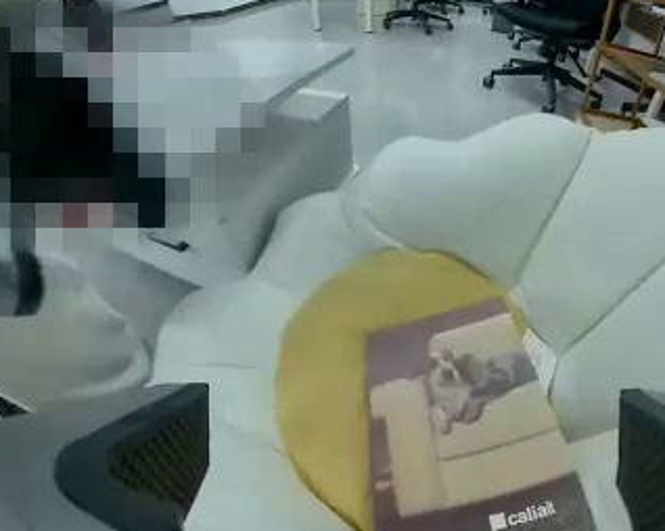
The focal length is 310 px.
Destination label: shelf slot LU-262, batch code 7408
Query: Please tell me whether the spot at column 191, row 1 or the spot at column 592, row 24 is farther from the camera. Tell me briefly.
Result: It's the spot at column 191, row 1.
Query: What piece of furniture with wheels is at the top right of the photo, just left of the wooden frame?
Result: A black office chair
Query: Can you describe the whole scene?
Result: A pale, padded seat with a scalloped back holds a yellow cushion with a book or catalogue lying on it. Behind it is a room with a light floor, black wheeled chairs and a wooden frame, and part of the left side is pixelated. Dark gripper parts show at the lower left and right edges.
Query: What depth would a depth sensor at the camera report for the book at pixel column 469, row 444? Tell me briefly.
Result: About 22.8 cm from the camera.
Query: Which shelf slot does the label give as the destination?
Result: The label gives shelf slot LU-262.
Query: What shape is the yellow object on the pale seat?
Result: The yellow object is round.
